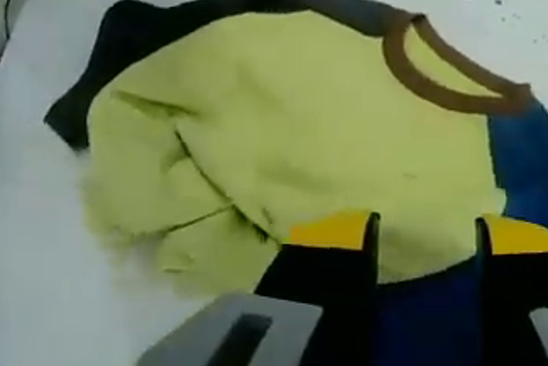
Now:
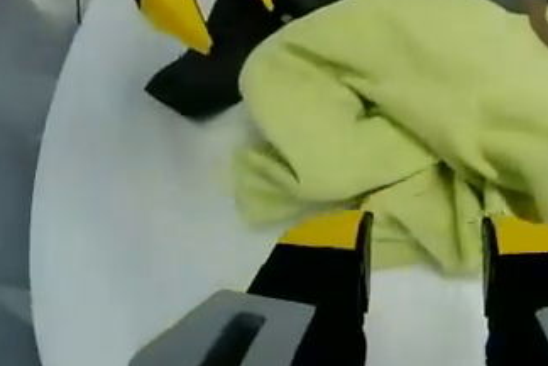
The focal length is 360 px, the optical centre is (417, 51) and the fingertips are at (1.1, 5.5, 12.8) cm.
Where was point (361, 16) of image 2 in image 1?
[203, 50]
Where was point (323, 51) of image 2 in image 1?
[151, 94]
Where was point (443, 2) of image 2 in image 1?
[291, 30]
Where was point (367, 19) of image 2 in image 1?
[209, 53]
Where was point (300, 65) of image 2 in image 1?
[126, 110]
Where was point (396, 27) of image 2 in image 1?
[236, 60]
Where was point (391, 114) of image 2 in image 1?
[196, 157]
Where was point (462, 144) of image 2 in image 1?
[250, 193]
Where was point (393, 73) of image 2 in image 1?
[224, 109]
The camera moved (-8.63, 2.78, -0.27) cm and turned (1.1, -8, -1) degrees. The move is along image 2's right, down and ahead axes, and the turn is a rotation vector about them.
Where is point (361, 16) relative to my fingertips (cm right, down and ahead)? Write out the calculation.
Match in image 1: (203, 50)
Lens distortion: too large to triangulate
Depth by eye ≈ 27.1 cm
Right of the camera = (x − centre x) × depth ÷ focal length = (361 − 417) × 27.1 ÷ 360 = -4.2 cm
Down from the camera = (y − centre y) × depth ÷ focal length = (16 − 51) × 27.1 ÷ 360 = -2.6 cm
Offset = (right, down, depth) − fingertips = (-4.2, -2.6, 27.1) − (1.1, 5.5, 12.8) = (-5.3, -8.1, 14.3) cm
Is that point where the fingertips would close? no
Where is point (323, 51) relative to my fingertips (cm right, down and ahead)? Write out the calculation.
Match in image 1: (151, 94)
Lens distortion: too large to triangulate
Depth by eye ≈ 19.8 cm
Right of the camera = (x − centre x) × depth ÷ focal length = (323 − 417) × 19.8 ÷ 360 = -5.2 cm
Down from the camera = (y − centre y) × depth ÷ focal length = (51 − 51) × 19.8 ÷ 360 = 0.0 cm
Offset = (right, down, depth) − fingertips = (-5.2, 0.0, 19.8) − (1.1, 5.5, 12.8) = (-6.3, -5.5, 7.0) cm
Is that point where the fingertips would close? no
